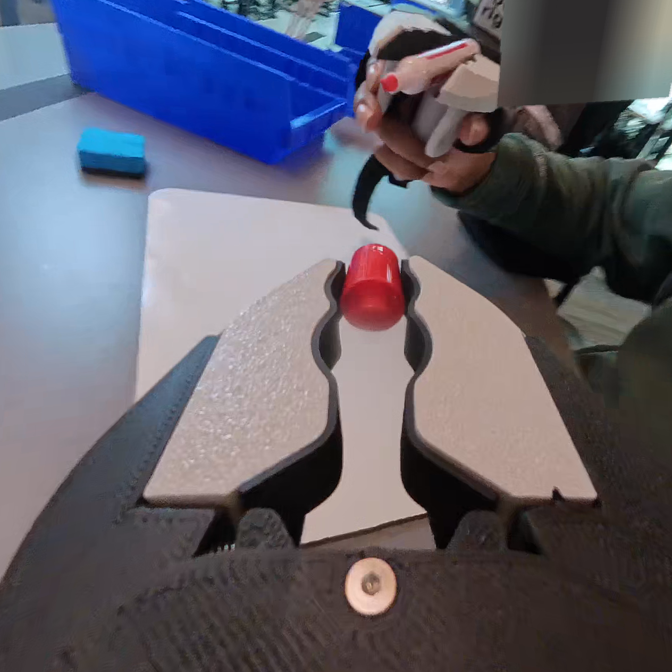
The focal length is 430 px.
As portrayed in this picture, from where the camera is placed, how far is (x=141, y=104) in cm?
49.9

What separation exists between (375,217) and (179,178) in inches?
7.91

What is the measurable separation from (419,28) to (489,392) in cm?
21.9

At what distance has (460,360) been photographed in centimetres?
8.8

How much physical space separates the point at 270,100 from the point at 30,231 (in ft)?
0.839

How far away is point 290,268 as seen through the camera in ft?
1.170

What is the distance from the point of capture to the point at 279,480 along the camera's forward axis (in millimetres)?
70

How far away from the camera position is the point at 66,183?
0.365 meters

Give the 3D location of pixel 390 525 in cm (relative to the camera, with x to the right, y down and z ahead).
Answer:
(2.9, 9.4, 22.6)

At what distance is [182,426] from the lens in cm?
7.9

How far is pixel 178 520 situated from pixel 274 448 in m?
0.016

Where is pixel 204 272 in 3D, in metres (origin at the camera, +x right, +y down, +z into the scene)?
(-0.096, -0.050, 0.327)

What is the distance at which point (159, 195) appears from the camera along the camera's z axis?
38.5 centimetres

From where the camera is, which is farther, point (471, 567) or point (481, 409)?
point (481, 409)

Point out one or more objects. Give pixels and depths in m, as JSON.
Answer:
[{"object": "white whiteboard", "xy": [222, 252], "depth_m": 0.350}, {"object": "red plastic cap", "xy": [370, 296], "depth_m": 0.115}]

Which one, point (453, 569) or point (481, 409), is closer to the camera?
point (453, 569)

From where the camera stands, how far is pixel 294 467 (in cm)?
7.1
